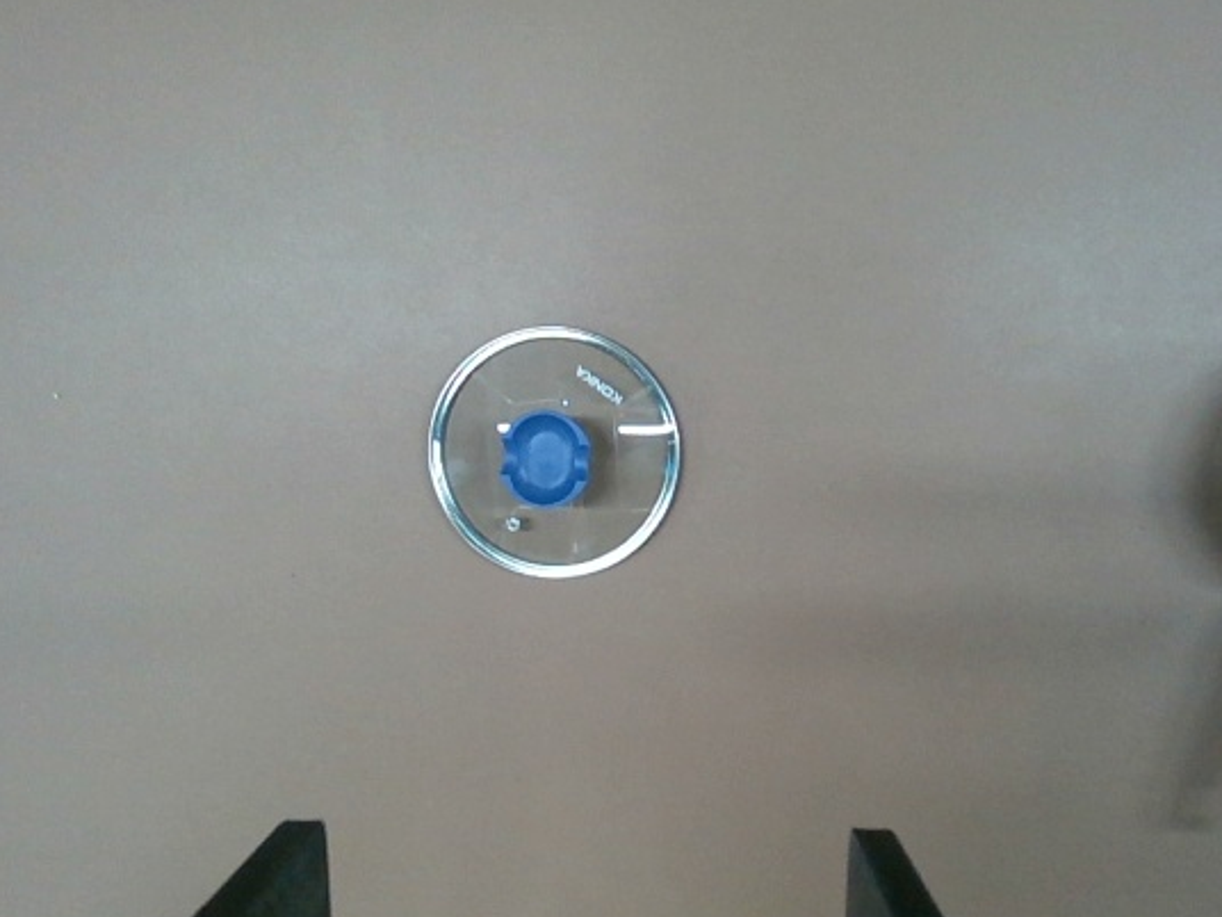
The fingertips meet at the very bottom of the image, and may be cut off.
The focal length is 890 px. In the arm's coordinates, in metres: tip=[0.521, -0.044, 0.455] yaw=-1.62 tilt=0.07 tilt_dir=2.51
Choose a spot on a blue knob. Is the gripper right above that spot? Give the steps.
Blue knob: at (543, 445)
Spot straight below the gripper: (656, 538)
Error right in the picture ≈ -0.068 m
Error up in the picture ≈ 0.067 m
Picture right, in the arm's axes = (cos(yaw), sin(yaw)) = (cos(-1.62), sin(-1.62)) = (-0.049, -0.999)
Picture up, in the arm's axes = (-sin(yaw), cos(yaw)) = (0.999, -0.049)
Move = error right × picture right + error up × picture up = -0.068 × (-0.049, -0.999) + 0.067 × (0.999, -0.049) = (0.070, 0.065) m
Target = tip + move = (0.521, -0.044) + (0.070, 0.065) = (0.591, 0.021) m
Distance to move = √(0.070² + 0.065²) = 0.096 m
Lined up (within 0.02 m)? 0.096 ≥ 0.02, so no
